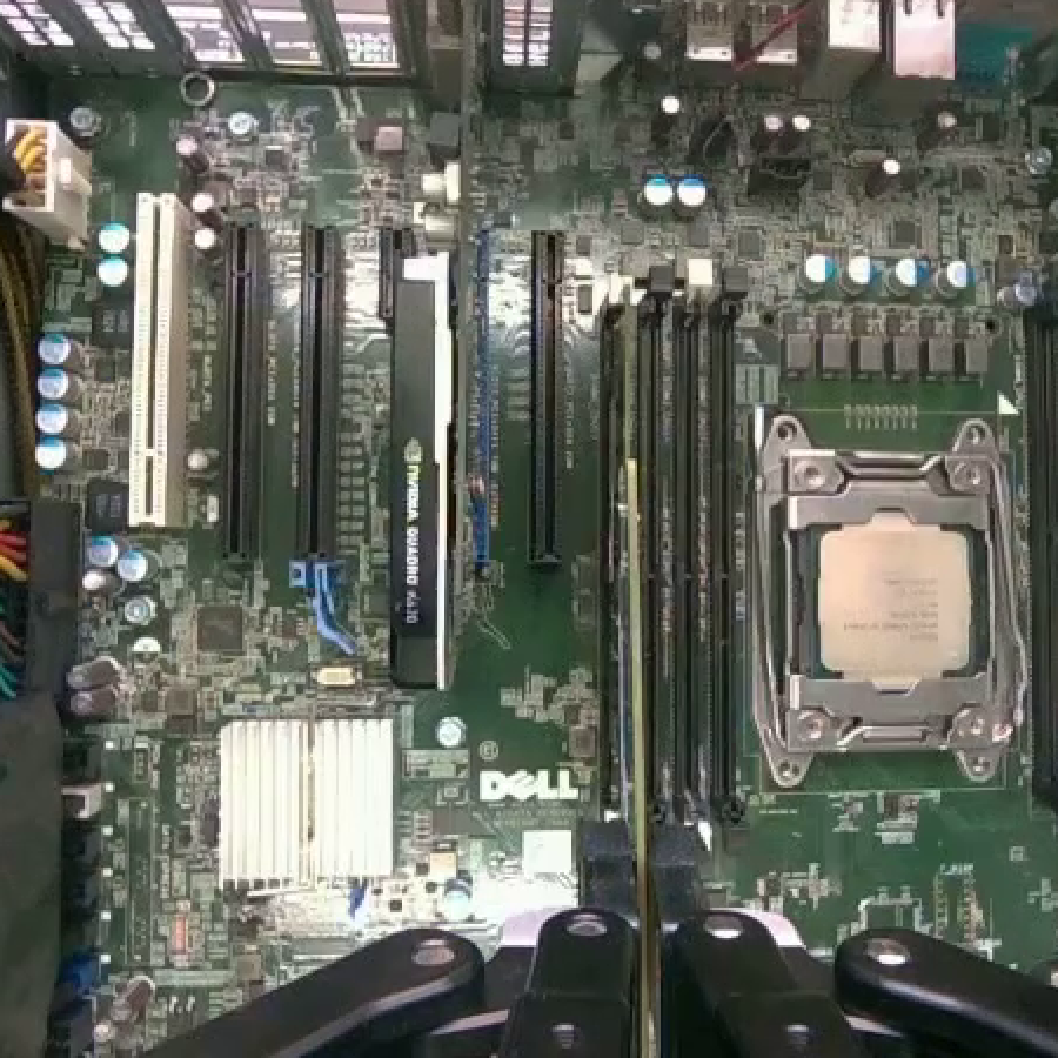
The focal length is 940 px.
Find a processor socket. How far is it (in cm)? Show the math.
Position in the image: (880, 570)
Opposite edges: (752, 600), (1015, 590)
Apparent span = √((1015 − 752)² + (600 − 590)²) = 263 px
Physical span ≈ 7.7 cm
Depth = focal length × physical span / apparent span = 940 × 7.7 / 263 = 27.5 cm
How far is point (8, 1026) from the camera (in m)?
0.198
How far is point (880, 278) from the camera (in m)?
0.268
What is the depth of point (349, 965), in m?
0.102
